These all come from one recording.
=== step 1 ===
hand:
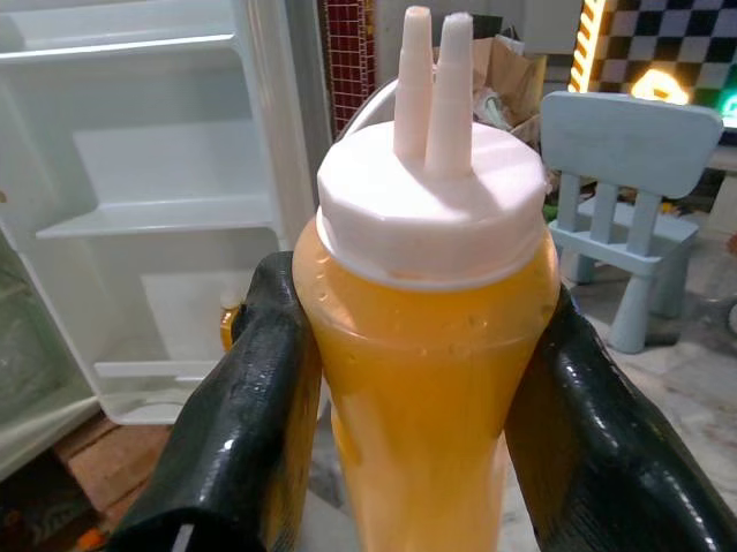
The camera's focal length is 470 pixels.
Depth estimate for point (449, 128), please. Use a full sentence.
Point (449, 128) lies at roughly 2.4 inches from the camera.

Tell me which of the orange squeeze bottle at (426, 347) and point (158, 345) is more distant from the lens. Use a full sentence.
Out of the orange squeeze bottle at (426, 347) and point (158, 345), the one further from the camera is point (158, 345).

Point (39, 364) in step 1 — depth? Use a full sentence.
Point (39, 364) in step 1 appears at a camera distance of 32.5 inches.

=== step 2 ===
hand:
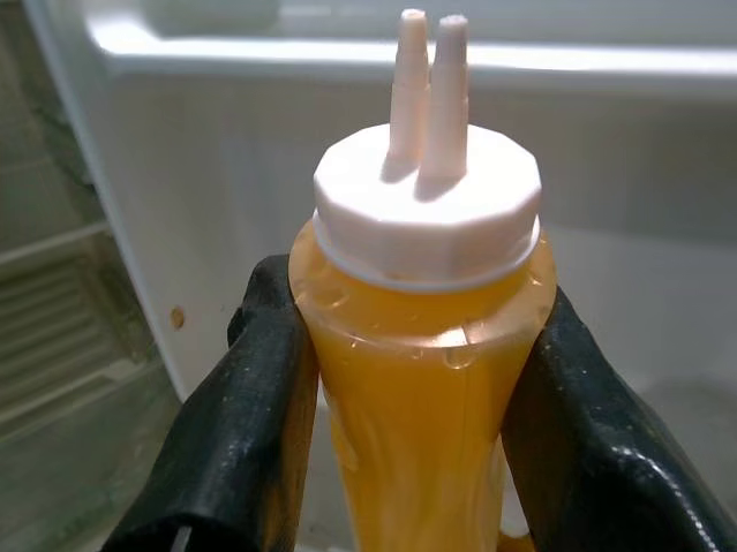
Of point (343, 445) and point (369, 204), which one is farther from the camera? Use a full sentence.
Of point (369, 204) and point (343, 445), the camera is farther from point (343, 445).

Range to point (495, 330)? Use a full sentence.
The z-distance from the camera to point (495, 330) is 2.5 inches.

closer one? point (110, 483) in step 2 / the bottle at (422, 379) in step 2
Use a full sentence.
Depth-wise, of point (110, 483) in step 2 and the bottle at (422, 379) in step 2, the nearer is the bottle at (422, 379) in step 2.

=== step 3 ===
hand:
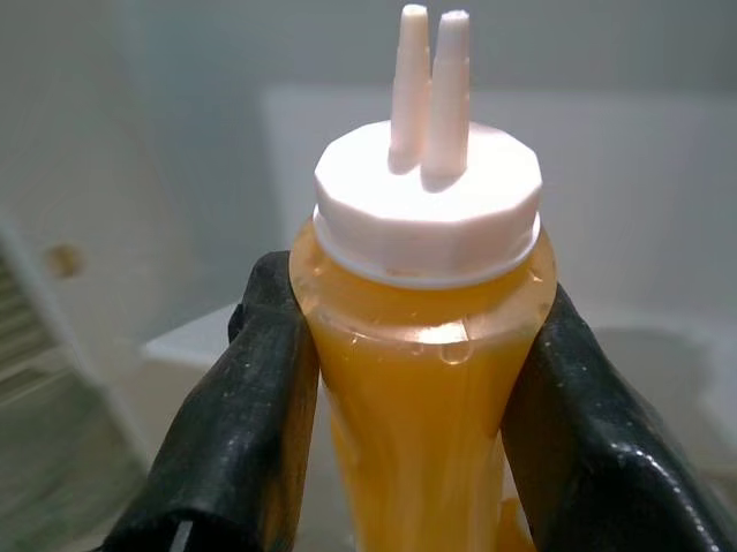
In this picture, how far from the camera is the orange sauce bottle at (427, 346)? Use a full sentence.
The camera depth at the orange sauce bottle at (427, 346) is 2.4 inches.

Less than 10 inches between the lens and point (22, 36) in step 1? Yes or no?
No

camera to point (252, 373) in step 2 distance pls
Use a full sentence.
Seen from the camera, point (252, 373) in step 2 lies at a depth of 2.4 inches.

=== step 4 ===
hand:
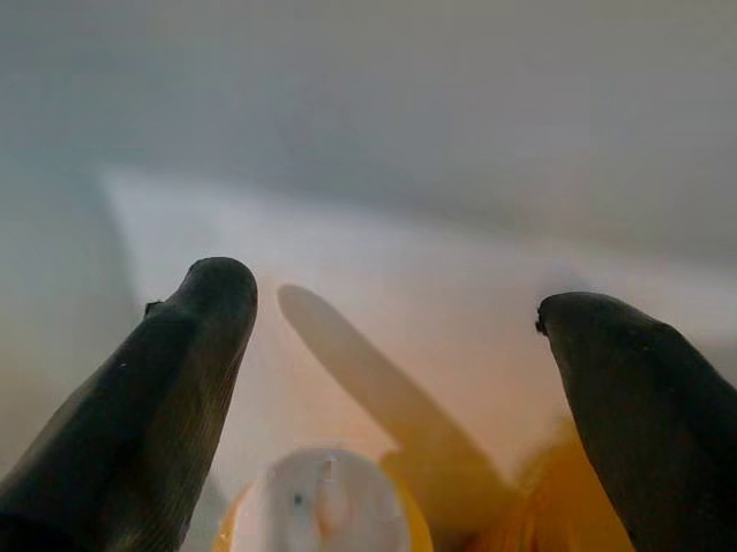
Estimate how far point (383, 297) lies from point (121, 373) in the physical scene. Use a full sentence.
The distance from point (121, 373) to point (383, 297) is 3.1 inches.

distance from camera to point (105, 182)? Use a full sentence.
Point (105, 182) is at a depth of 4.7 inches.

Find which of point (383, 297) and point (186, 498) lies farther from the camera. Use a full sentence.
Between point (383, 297) and point (186, 498), the object deeper in the scene is point (383, 297).

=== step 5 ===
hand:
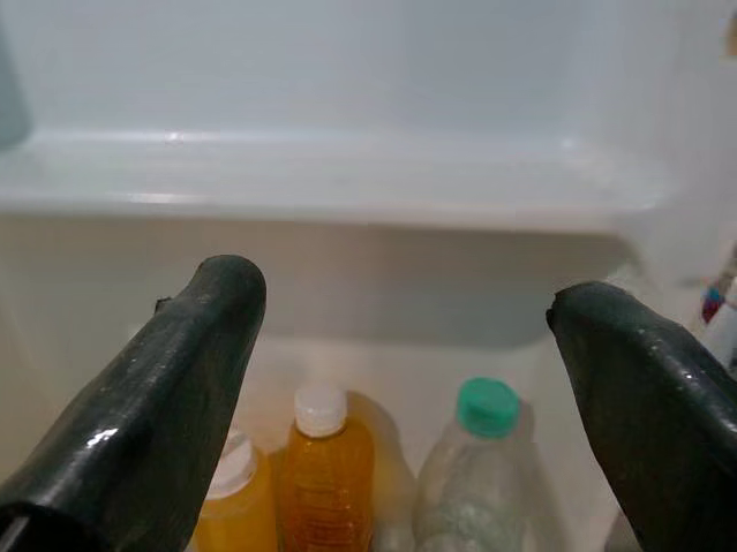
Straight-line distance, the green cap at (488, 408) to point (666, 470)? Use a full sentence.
The distance separating the green cap at (488, 408) and point (666, 470) is roughly 5.9 inches.

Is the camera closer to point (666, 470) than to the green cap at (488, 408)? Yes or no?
Yes

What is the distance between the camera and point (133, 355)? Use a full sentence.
Point (133, 355) sits 2.5 inches from the camera.

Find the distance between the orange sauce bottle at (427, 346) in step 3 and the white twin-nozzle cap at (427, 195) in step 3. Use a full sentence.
As the crow flies, the orange sauce bottle at (427, 346) in step 3 to the white twin-nozzle cap at (427, 195) in step 3 is 0.8 inches.

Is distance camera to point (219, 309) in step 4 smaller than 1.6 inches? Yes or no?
No

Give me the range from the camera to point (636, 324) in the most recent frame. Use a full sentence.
The estimated depth of point (636, 324) in the most recent frame from the camera is 3.0 inches.

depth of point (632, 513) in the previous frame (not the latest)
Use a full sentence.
Point (632, 513) in the previous frame (not the latest) lies at roughly 2.8 inches from the camera.

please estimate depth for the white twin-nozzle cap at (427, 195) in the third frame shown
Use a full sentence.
By my estimate, the white twin-nozzle cap at (427, 195) in the third frame shown is 2.4 inches from the camera.

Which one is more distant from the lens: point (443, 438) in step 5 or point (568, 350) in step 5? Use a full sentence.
Of point (443, 438) in step 5 and point (568, 350) in step 5, the more distant from the viewpoint is point (443, 438) in step 5.

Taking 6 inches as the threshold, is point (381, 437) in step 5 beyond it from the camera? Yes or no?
Yes

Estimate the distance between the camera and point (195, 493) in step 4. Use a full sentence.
Point (195, 493) in step 4 lies at roughly 2.7 inches from the camera.

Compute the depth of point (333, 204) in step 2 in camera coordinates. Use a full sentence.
The camera depth at point (333, 204) in step 2 is 2.5 inches.

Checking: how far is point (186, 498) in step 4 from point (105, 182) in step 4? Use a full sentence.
The actual distance between point (186, 498) in step 4 and point (105, 182) in step 4 is close to 3.5 inches.

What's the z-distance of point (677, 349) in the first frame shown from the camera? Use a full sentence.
The camera sees point (677, 349) in the first frame shown at a depth of 47.3 inches.

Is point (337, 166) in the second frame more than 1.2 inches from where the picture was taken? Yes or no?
Yes

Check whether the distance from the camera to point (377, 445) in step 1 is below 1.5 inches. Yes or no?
No

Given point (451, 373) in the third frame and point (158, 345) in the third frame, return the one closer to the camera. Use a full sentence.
Point (451, 373) in the third frame and point (158, 345) in the third frame differ in depth, and the closer of them is point (451, 373) in the third frame.

